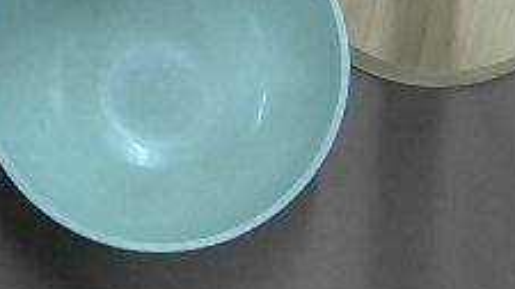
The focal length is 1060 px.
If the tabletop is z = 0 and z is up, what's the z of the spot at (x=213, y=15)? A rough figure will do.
2cm

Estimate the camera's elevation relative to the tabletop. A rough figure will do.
43cm

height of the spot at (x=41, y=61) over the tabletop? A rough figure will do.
3cm

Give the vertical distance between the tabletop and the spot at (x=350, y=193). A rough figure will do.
0cm

